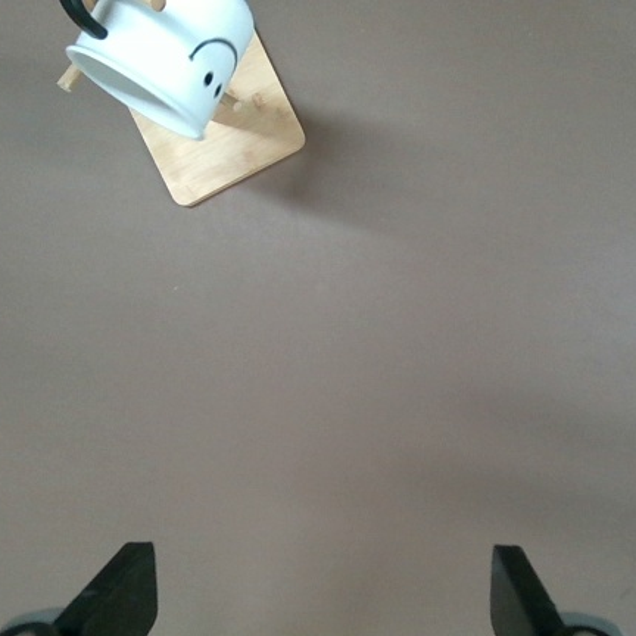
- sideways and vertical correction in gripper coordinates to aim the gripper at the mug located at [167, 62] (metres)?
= 0.103 left, then 0.222 up
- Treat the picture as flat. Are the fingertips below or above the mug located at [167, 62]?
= below
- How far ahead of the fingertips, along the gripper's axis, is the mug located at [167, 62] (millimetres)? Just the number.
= 190
